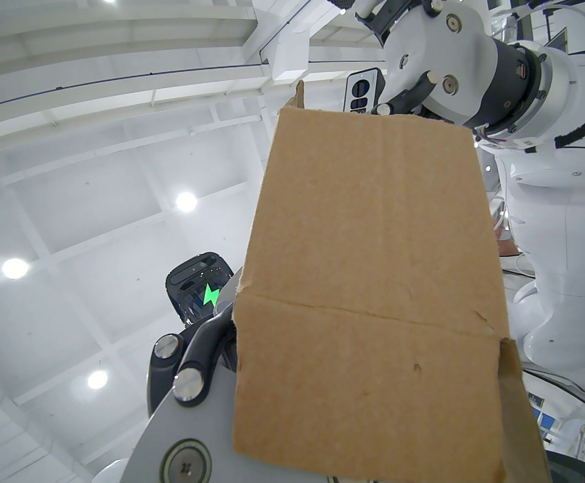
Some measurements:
[request] Depth-wise, which is further back, point (x=57, y=45) or point (x=99, y=432)?
[reply] Point (x=99, y=432).
[request] I'd like the distance from the camera to point (x=264, y=96).
[reply] Approximately 2.89 metres.
[request] Which one is closer to the lens, point (x=392, y=279) or point (x=83, y=168), in this image?
[reply] Point (x=392, y=279).
[request] For point (x=334, y=220) and point (x=224, y=157), whose distance to the camera is larger?
[reply] Point (x=224, y=157).
[request] How far is point (x=392, y=279) to point (x=57, y=45)?
[reply] Approximately 3.58 metres.
